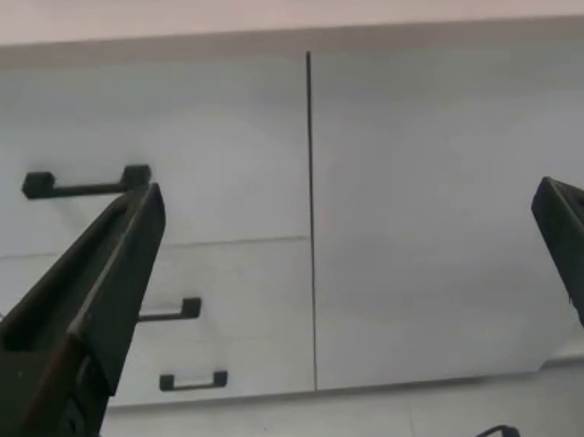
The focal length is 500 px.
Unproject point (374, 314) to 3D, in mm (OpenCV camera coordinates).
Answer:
(111, 128, 650)

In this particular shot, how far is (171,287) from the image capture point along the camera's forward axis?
0.571 meters

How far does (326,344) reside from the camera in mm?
715

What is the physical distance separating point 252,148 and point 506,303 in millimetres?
442

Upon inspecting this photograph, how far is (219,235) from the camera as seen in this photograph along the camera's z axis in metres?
0.501

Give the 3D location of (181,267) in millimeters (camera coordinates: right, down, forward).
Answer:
(-120, 54, 543)

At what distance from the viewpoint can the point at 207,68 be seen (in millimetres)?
353

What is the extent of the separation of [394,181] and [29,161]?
31.5 centimetres

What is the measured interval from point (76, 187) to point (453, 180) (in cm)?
33.6

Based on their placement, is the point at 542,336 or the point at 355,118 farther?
the point at 542,336

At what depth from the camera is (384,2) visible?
1.055 feet

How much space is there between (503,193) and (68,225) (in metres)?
0.423

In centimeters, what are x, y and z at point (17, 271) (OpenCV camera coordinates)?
(-29.2, 5.7, 53.4)

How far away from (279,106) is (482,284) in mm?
377

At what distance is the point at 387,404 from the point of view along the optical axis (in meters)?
0.926

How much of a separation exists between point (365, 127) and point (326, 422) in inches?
27.07

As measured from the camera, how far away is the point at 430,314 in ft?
2.178

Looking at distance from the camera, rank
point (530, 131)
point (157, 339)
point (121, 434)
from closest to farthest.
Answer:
1. point (530, 131)
2. point (157, 339)
3. point (121, 434)

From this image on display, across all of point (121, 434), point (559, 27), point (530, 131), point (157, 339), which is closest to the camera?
point (559, 27)

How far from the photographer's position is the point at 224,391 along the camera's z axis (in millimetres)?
828

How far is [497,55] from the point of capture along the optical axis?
35.2 cm

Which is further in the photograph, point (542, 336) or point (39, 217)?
point (542, 336)

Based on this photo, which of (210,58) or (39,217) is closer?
(210,58)
